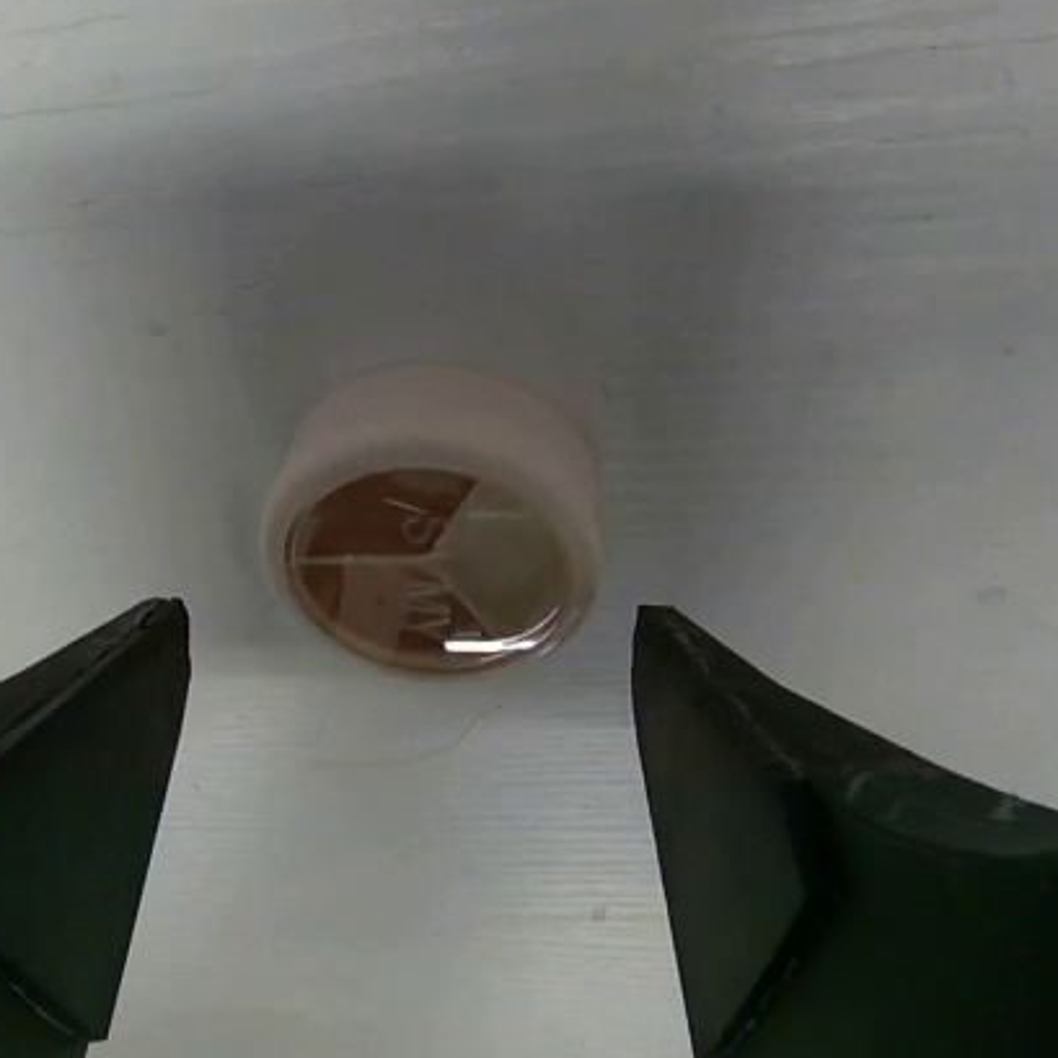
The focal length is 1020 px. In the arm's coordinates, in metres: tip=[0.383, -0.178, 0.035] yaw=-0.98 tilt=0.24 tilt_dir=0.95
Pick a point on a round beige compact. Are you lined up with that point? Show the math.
Round beige compact: at (438, 523)
Going straight down, the gripper lands at: (407, 611)
Offset right in the image ≈ 0.006 m
Offset up in the image ≈ 0.018 m
Image right, in the arm's axes = (cos(yaw), sin(yaw)) = (cos(-0.98), sin(-0.98)) = (0.557, -0.830)
Image up, in the arm's axes = (-sin(yaw), cos(yaw)) = (0.830, 0.557)
Move = offset right * image right + offset up * image up = 0.006 * (0.557, -0.830) + 0.018 * (0.830, 0.557) = (0.018, 0.005) m
New position = tip + move = (0.383, -0.178) + (0.018, 0.005) = (0.401, -0.173) m
Length of the move = sqrt(0.018^2 + 0.005^2) = 0.019 m
Lined up (within 0.02 m)? 0.019 < 0.02, so yes
